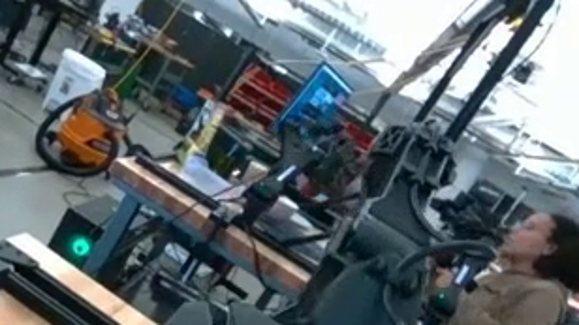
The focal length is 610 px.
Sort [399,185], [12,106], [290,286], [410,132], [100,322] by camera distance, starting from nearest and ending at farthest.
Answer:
1. [399,185]
2. [410,132]
3. [100,322]
4. [290,286]
5. [12,106]

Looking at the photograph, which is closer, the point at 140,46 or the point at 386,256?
the point at 386,256

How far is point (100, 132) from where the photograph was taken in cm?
409.1

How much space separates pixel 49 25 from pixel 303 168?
3777mm

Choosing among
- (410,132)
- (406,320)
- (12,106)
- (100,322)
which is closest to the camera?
(406,320)

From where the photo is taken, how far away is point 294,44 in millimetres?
5022

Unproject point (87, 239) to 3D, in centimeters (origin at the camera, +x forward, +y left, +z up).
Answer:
(209.8, 72.5, -27.3)

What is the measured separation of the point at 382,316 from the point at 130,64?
4.669 metres

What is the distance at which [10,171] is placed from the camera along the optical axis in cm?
348.6

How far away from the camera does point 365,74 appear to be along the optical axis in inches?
197.87

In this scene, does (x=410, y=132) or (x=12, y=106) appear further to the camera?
(x=12, y=106)

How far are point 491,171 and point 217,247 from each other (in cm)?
365.3

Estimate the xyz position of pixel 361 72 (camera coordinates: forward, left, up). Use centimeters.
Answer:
(502.7, -53.2, 69.1)

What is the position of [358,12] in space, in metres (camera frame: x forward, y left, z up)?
(4.959, -0.490, 1.134)

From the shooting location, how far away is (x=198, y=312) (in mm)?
96

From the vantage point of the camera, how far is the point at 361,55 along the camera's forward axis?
16.359 ft

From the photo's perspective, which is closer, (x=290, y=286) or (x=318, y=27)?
(x=290, y=286)

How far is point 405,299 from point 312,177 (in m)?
1.559

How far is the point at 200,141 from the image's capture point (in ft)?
6.856

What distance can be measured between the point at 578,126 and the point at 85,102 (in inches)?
136.08

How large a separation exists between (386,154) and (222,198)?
122.0cm

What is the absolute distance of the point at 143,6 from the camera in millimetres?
5028

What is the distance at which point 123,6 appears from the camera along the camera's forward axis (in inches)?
196.82
